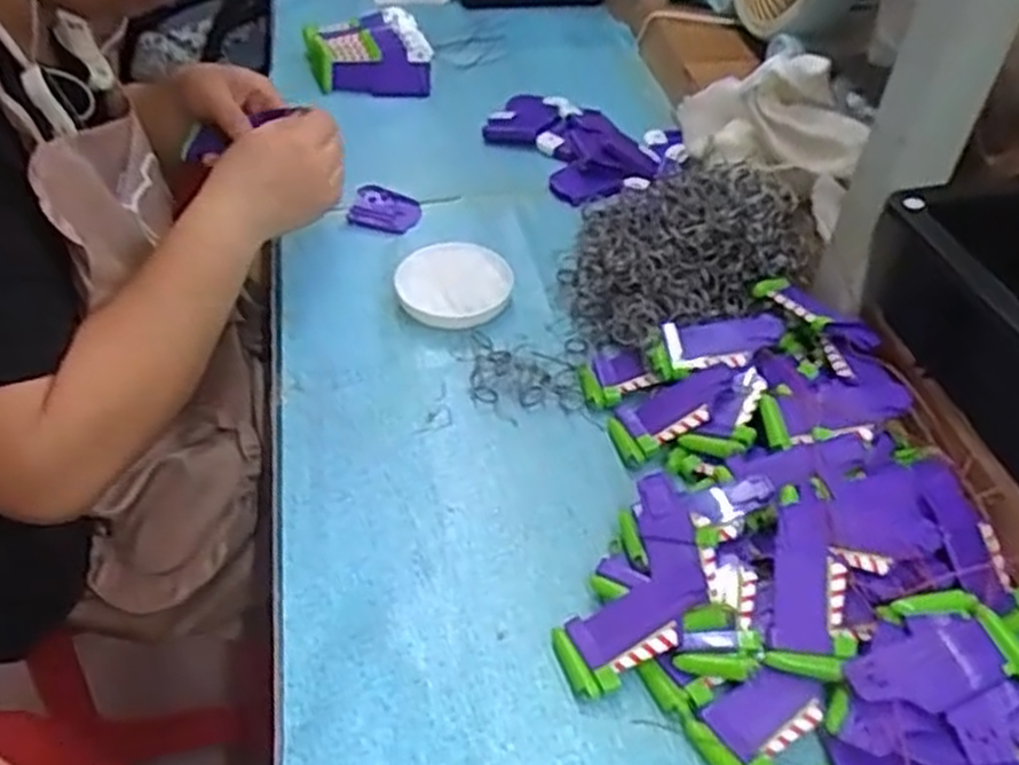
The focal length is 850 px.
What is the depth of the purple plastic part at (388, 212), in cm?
75.5
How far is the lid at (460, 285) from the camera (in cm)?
66.0
